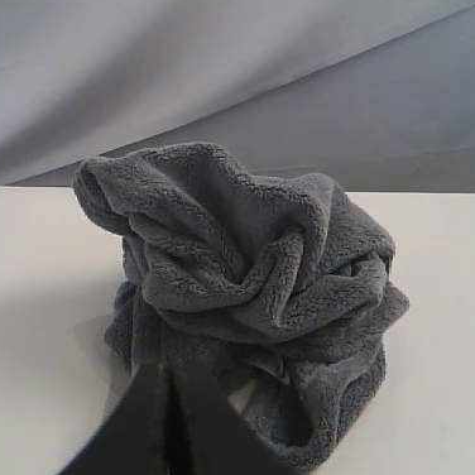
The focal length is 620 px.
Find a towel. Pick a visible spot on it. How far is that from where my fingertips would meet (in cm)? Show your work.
Where the fingertips would meet: at (173, 433), depth ≈ 12.0 cm
Towel: at (258, 276), depth ≈ 38.1 cm
Ahead = object depth - fingertip depth = 38.1 - 12.0 = 26.1 cm
Right of the fingertips ≈ 5.6 cm
Down from the fingertips ≈ -2.7 cm
Distance = √(ahead² + right² + down²) = √(26.1² + 5.6² + (-2.7)²) = 26.8 cm
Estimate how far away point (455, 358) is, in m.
0.442
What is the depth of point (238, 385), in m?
0.412
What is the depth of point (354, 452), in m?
0.366
